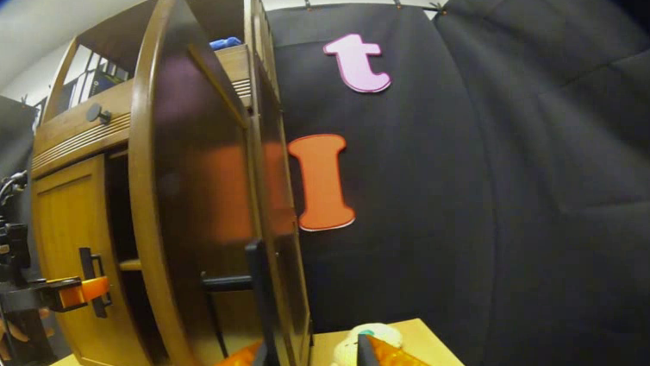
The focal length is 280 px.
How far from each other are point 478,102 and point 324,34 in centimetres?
59.9

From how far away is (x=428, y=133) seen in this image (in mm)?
839

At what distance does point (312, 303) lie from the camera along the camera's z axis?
0.781 m

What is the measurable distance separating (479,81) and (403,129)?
0.363m

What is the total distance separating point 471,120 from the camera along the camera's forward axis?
842 millimetres

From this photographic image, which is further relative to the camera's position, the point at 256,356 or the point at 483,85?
the point at 483,85

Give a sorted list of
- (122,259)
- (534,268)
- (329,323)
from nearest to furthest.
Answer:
(122,259), (534,268), (329,323)

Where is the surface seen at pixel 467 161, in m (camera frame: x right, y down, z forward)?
(0.463, -0.092, 0.822)

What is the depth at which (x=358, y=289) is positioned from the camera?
2.574ft

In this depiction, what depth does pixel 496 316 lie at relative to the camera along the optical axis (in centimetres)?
68.8

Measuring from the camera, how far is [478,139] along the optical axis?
2.724ft

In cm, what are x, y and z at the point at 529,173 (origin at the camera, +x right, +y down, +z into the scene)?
(58.8, -5.9, 64.3)

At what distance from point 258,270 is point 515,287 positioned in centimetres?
87.5

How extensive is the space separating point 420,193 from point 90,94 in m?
0.976

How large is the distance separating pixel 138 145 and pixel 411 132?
831mm

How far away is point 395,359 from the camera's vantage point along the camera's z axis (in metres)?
0.099

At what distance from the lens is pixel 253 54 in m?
0.418

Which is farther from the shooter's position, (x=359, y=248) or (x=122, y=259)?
(x=359, y=248)

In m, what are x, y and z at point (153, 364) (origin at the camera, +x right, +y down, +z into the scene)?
(-0.316, 0.368, 0.333)

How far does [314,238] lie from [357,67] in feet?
2.126

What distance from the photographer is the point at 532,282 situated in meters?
0.591

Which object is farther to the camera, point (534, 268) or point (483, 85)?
point (483, 85)

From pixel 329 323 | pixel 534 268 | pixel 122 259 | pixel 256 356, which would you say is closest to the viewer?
pixel 256 356
